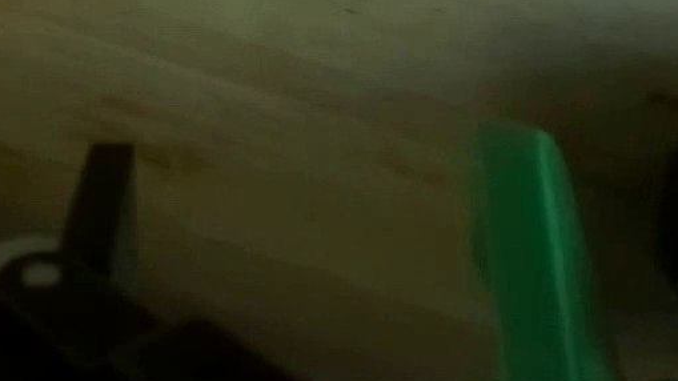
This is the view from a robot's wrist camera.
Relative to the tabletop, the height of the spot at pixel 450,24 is 0.0 centimeters.
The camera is 17.7 centimeters above the tabletop.
